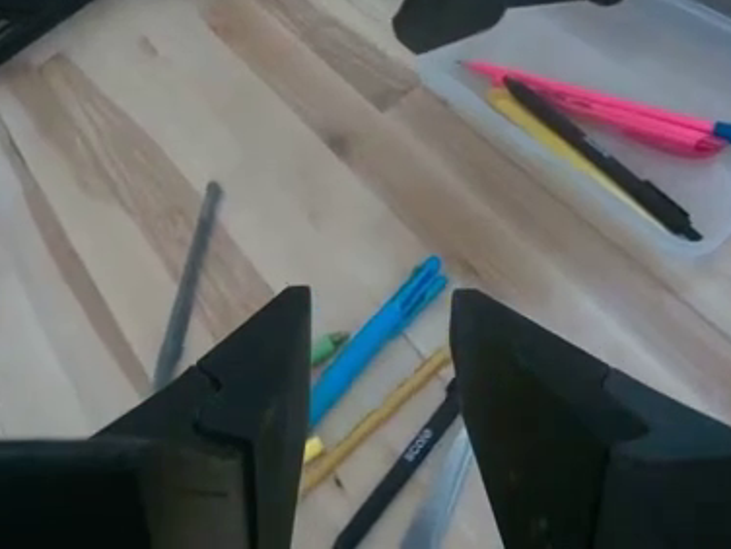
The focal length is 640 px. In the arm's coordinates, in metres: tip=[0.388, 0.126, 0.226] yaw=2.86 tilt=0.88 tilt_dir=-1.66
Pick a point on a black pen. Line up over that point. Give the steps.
Black pen: at (444, 415)
Going straight down, the gripper lands at: (453, 463)
Error right in the picture ≈ -0.003 m
Error up in the picture ≈ 0.023 m
Picture right, in the arm's axes = (cos(yaw), sin(yaw)) = (cos(2.86), sin(2.86)) = (-0.961, 0.278)
Picture up, in the arm's axes = (-sin(yaw), cos(yaw)) = (-0.278, -0.961)
Move = error right × picture right + error up × picture up = -0.003 × (-0.961, 0.278) + 0.023 × (-0.278, -0.961) = (-0.004, -0.023) m
New position = tip + move = (0.388, 0.126) + (-0.004, -0.023) = (0.384, 0.103) m
Length of the move = √((-0.004)² + (-0.023)²) = 0.023 m
Already lined up (within 0.02 m)? 0.023 ≥ 0.02, so no
